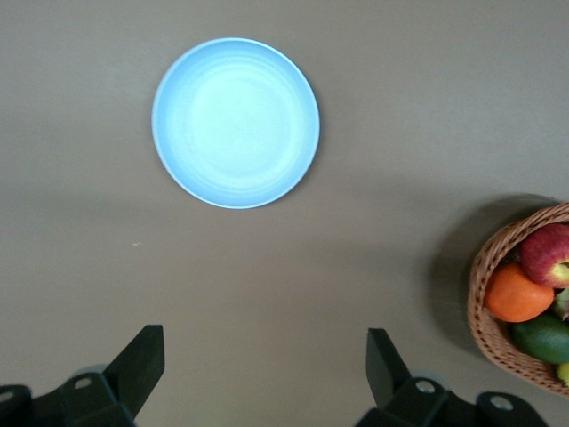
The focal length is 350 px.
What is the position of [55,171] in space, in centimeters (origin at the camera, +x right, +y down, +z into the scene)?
(-30.3, -6.0, 44.7)

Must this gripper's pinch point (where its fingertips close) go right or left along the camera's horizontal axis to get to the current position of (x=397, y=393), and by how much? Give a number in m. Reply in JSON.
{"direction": "right", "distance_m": 0.044}

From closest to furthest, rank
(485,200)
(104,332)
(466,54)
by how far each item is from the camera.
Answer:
1. (466,54)
2. (485,200)
3. (104,332)

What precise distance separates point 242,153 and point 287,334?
26.9 centimetres

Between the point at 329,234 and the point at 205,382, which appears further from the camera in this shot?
the point at 205,382

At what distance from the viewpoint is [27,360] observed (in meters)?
0.52

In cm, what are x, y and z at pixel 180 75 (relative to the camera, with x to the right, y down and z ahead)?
(-12.5, -16.7, 40.3)

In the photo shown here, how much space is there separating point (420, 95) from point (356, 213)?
16.8 centimetres

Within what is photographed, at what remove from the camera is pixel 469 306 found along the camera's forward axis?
429 millimetres

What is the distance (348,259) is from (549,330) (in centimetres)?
26.8

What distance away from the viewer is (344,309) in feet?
1.63

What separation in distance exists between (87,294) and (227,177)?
0.27 m

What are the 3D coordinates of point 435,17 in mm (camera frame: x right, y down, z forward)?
(175, -237, 404)

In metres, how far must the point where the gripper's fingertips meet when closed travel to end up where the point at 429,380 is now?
0.08

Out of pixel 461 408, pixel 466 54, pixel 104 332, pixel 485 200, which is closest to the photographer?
pixel 461 408

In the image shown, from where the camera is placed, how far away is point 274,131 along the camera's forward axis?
428 mm

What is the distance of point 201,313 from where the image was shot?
0.50 m

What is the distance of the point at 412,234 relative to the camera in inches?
18.52

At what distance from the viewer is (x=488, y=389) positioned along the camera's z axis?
53.0 cm

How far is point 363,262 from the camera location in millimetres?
480

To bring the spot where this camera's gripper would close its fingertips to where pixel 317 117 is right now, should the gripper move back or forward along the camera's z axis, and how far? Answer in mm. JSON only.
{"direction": "forward", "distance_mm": 243}

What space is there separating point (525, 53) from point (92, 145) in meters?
0.55

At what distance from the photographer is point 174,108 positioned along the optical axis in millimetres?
417

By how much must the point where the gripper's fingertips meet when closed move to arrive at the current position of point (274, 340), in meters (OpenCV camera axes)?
(-0.009, 0.119, 0.344)

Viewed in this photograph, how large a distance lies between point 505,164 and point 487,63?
128 millimetres

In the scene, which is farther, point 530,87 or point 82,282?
point 82,282
